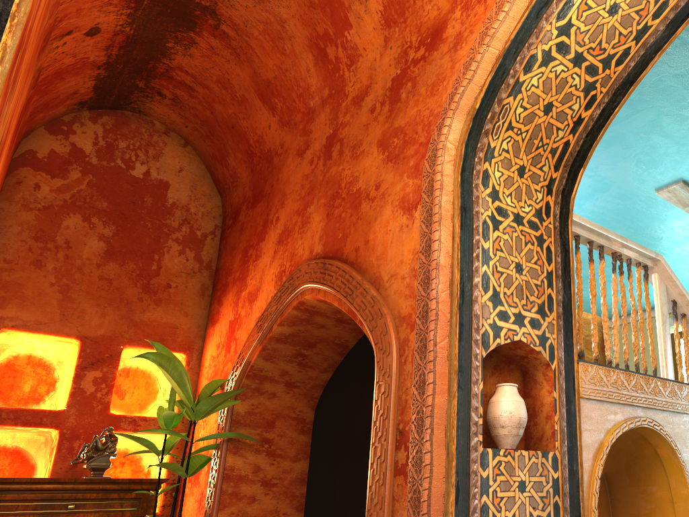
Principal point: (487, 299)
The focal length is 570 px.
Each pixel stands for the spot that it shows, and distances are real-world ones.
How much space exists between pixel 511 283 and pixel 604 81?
1.55m

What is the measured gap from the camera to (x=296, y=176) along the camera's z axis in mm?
5425

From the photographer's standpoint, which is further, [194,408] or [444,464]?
[194,408]

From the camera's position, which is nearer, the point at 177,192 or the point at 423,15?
the point at 423,15

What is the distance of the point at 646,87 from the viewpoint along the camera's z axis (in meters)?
4.98

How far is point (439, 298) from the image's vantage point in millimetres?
3206

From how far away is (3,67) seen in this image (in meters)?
2.04

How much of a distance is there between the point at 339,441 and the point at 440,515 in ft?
9.02

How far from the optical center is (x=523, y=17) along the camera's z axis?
3.38m

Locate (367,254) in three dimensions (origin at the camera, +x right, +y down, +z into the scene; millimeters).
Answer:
(-820, -317, 4062)

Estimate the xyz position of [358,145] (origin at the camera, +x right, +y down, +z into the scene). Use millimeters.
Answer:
(-1013, -1232, 4570)

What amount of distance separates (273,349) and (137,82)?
3.34m

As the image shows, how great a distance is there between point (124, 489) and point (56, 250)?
251 centimetres

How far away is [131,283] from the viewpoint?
20.1 feet

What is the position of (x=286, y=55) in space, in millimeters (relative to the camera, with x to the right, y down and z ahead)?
(-1840, -2245, 5274)

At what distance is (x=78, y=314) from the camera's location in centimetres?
573

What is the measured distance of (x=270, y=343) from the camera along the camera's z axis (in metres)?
5.16

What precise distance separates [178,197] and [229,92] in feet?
4.83

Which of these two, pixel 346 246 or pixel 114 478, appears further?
pixel 114 478

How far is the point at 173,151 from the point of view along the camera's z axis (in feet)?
22.1

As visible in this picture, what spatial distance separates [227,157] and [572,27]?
15.1ft

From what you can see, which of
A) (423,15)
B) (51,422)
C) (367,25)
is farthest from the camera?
(51,422)

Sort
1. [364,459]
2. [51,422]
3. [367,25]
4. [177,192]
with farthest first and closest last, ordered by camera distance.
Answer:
[177,192]
[51,422]
[364,459]
[367,25]
